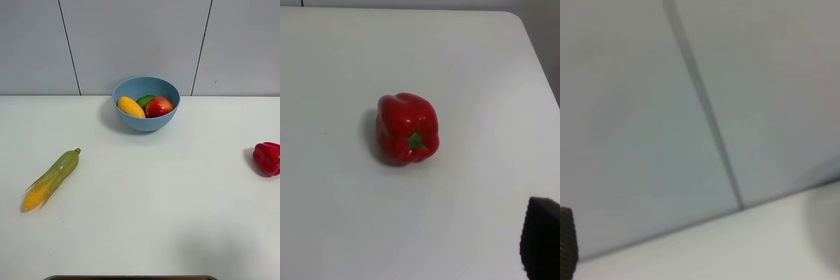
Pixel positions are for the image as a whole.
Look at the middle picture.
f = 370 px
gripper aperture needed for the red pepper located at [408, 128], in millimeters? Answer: 72 millimeters
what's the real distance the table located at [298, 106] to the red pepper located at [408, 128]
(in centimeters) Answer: 16.9 centimeters
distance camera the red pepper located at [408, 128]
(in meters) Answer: 0.420 meters
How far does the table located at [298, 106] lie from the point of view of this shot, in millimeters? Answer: 510 millimeters
